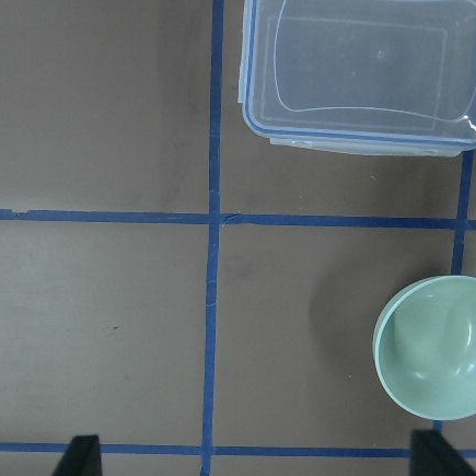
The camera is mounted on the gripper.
Looking down the gripper's axis, how far ahead of the tips is the green bowl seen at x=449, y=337? Reply in plain English. Answer: Counting only the direction the gripper points, the green bowl is ahead of the jaw tips by 33.5 centimeters.
The green bowl, left or right of the fingertips, and how much? Reply in plain English. Answer: In the left-right direction, the green bowl is displaced from the claw by 21.7 centimeters to the right.
